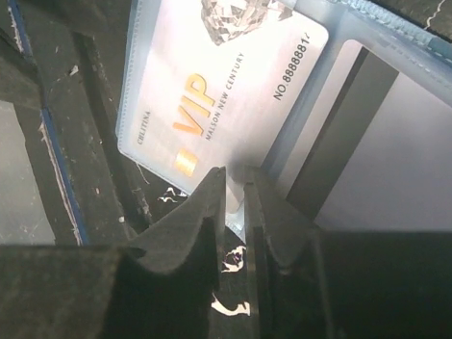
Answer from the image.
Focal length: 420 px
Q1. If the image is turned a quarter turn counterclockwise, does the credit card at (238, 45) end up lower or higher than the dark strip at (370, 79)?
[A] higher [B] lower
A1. [B] lower

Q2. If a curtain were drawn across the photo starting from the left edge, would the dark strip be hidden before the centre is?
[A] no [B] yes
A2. [A] no

